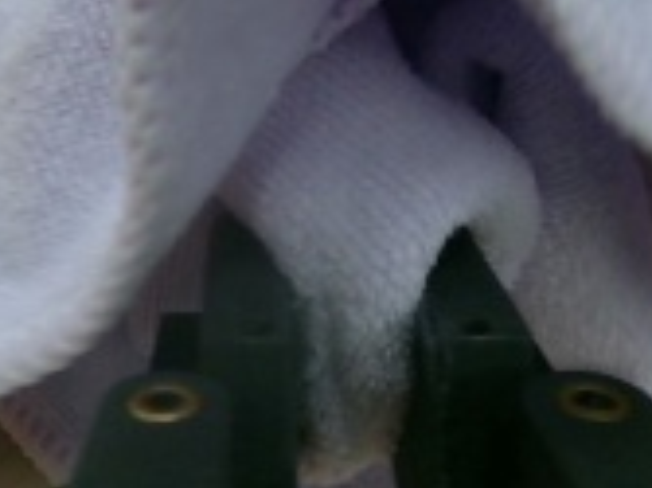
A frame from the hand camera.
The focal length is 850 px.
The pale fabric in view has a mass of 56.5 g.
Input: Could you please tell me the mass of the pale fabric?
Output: The pale fabric has a mass of 56.5 g.
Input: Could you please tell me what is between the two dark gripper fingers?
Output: A fold of pale, soft-looking fabric is between the two gripper fingers.
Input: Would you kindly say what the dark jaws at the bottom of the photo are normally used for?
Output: They are normally used for gripping and holding objects.
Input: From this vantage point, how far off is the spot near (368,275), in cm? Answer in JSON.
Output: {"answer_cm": 8.7}
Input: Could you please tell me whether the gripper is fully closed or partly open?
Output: Partly open, with fabric between its jaws.
